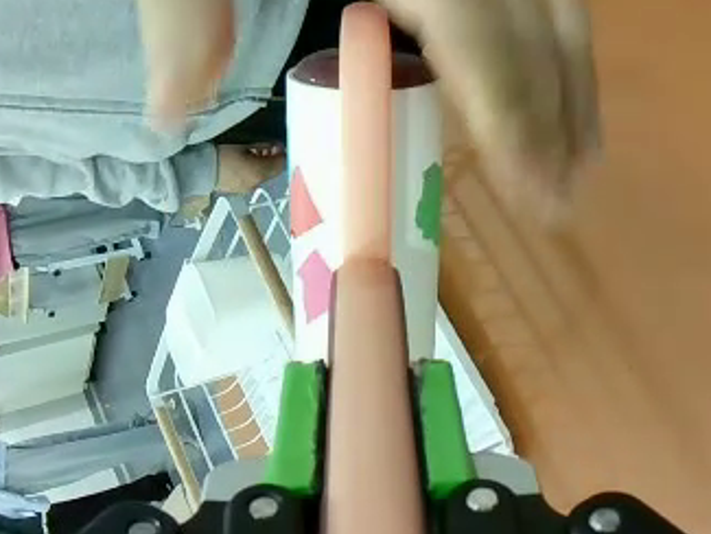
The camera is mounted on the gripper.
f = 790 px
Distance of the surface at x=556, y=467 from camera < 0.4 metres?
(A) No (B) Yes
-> (A)
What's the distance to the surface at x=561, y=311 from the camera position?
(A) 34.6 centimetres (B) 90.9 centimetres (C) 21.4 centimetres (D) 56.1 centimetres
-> (D)
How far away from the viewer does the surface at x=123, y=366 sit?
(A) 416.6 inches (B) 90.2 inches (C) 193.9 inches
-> (C)
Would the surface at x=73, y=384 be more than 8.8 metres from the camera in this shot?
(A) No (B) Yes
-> (A)
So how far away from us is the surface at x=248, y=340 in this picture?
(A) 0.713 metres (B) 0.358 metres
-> (A)
